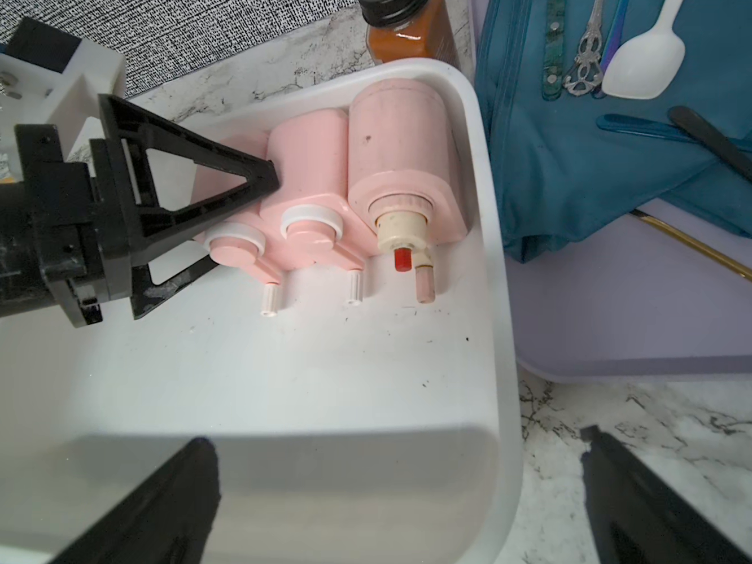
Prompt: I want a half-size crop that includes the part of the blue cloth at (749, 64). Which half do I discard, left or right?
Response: Left

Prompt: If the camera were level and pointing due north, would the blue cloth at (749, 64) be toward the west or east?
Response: East

